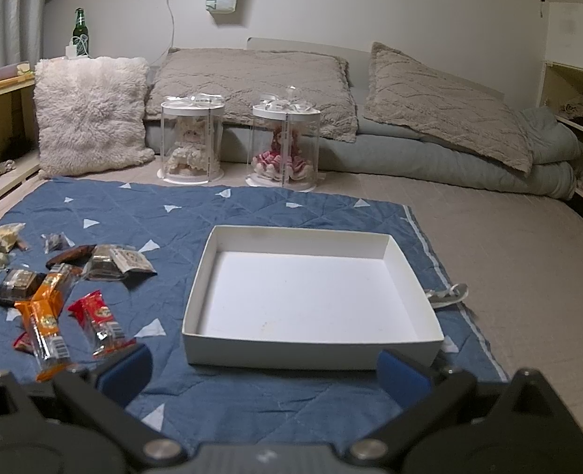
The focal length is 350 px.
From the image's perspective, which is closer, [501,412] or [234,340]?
[501,412]

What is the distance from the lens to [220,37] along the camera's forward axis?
1.267 m

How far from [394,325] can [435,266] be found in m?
0.231

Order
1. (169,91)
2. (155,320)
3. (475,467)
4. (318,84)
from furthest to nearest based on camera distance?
(318,84)
(169,91)
(155,320)
(475,467)

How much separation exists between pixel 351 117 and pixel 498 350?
89.2 cm

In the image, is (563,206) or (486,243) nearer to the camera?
(486,243)

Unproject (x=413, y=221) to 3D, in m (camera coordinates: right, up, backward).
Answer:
(0.300, 0.043, -0.821)

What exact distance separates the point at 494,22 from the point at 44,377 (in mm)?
1959

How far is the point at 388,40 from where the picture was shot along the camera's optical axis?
4.238 ft

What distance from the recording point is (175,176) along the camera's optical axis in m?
0.960

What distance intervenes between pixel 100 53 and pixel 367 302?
152.5cm

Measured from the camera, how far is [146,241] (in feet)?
2.083

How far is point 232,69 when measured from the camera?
1.147 meters

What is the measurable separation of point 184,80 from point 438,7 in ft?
3.738

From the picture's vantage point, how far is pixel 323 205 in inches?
32.72

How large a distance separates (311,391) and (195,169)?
2.485ft

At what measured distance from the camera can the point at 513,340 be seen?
1.615 feet

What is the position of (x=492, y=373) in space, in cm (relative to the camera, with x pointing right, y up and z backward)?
(29.3, -18.7, -40.9)

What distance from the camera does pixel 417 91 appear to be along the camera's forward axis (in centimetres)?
115.6

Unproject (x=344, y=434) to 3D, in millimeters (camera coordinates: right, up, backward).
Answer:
(61, -212, -330)

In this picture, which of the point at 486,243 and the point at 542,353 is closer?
the point at 542,353

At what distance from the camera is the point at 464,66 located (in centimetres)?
132.7

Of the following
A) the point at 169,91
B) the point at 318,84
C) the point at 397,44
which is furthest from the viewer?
the point at 397,44
